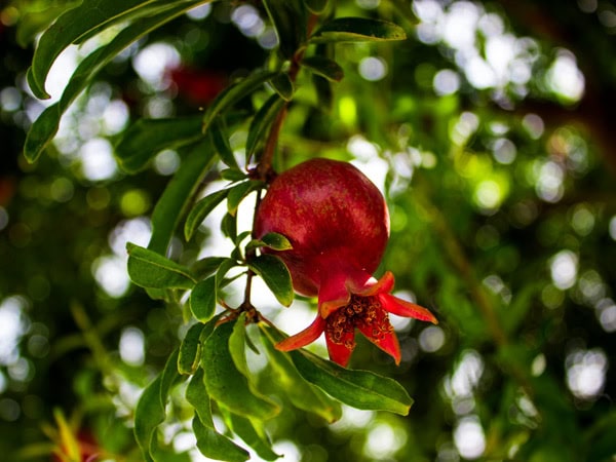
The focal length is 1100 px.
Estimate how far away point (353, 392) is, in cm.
34.8
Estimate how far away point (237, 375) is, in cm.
35.1
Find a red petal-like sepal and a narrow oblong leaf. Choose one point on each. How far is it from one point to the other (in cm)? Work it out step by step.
Red petal-like sepal: at (406, 308), depth: about 34.5 cm
Narrow oblong leaf: at (348, 381), depth: about 35.0 cm
Gap across the image: about 3.0 cm
Depth gap = 35.0 - 34.5 = 0.5 cm
Straight-line distance = sqrt(gap across the image^2 + depth gap^2) = sqrt(3.0^2 + 0.5^2) = 3.0 cm
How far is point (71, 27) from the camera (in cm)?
35.5
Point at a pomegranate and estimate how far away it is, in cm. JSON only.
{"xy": [337, 255], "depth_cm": 35.2}
